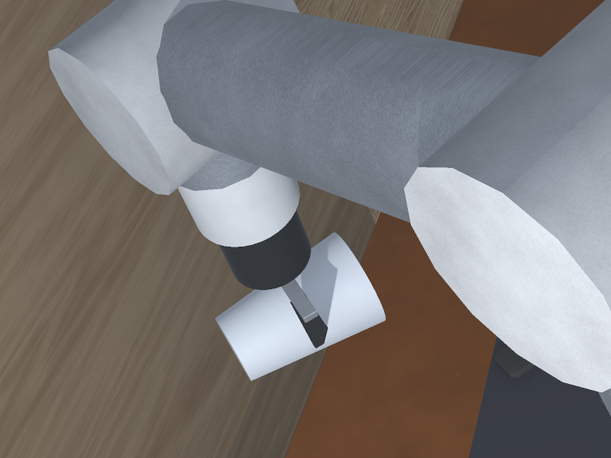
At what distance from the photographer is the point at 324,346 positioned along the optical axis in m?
0.97

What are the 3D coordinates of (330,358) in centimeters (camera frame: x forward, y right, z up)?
(116.6, 2.3, -11.7)

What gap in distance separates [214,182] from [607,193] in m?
0.40

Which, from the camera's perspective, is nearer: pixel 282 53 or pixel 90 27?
pixel 282 53

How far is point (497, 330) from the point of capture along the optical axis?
20.54 inches

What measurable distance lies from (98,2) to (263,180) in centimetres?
51.9

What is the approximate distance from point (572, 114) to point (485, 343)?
685mm

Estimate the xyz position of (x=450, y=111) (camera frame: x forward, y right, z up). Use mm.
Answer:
(517, 59, 47)

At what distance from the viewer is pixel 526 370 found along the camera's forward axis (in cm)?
107.5

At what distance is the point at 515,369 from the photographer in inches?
42.34

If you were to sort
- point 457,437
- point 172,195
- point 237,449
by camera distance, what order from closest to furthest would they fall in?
point 457,437 → point 172,195 → point 237,449

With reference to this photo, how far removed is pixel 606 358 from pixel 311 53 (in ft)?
0.73

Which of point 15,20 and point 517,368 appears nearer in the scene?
point 517,368

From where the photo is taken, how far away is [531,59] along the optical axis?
1.711ft

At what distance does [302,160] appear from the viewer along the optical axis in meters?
0.61

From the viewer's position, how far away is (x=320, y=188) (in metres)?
0.63

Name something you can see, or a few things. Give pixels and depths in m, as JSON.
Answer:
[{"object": "cup", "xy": [277, 324], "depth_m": 0.946}]

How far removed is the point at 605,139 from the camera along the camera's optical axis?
0.44 m
